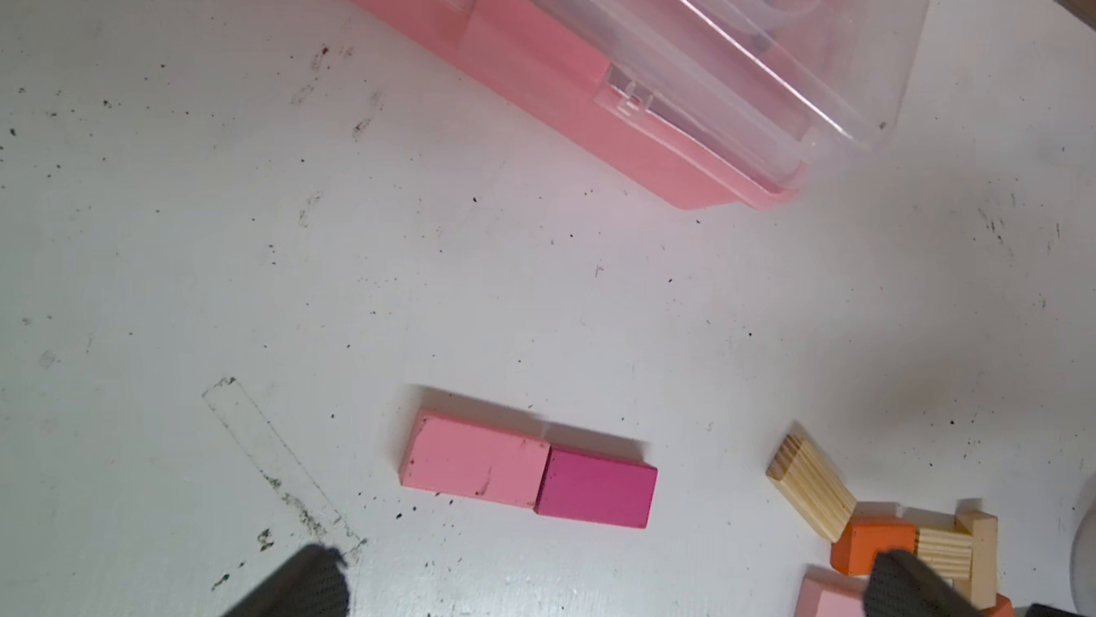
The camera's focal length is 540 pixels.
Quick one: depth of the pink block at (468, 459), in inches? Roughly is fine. 9
